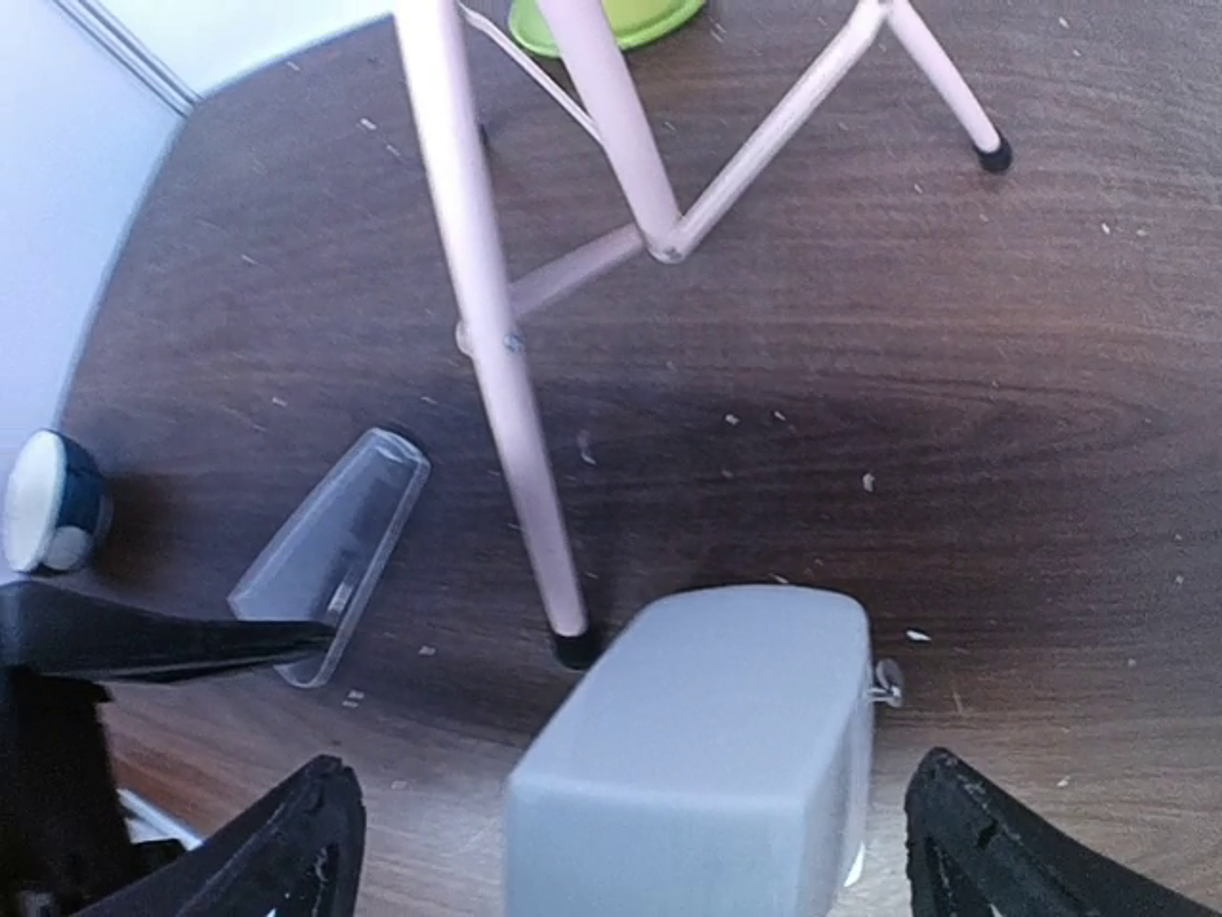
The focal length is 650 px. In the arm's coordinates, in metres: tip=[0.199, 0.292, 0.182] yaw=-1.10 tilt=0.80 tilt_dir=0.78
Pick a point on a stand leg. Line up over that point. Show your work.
Stand leg: at (430, 27)
Going straight down, the gripper lands at: (756, 719)
Offset right in the image ~ -0.028 m
Offset up in the image ~ 0.145 m
Image right, in the arm's axes = (cos(yaw), sin(yaw)) = (cos(-1.10), sin(-1.10)) = (0.454, -0.891)
Image up, in the arm's axes = (-sin(yaw), cos(yaw)) = (0.891, 0.454)
Move = offset right * image right + offset up * image up = -0.028 * (0.454, -0.891) + 0.145 * (0.891, 0.454) = (0.116, 0.091) m
Target = tip + move = (0.199, 0.292) + (0.116, 0.091) = (0.315, 0.383) m
Length of the move = sqrt(0.116**2 + 0.091**2) = 0.147 m
Lined up to begin with (within 0.02 m)? 0.147 >= 0.02, so no
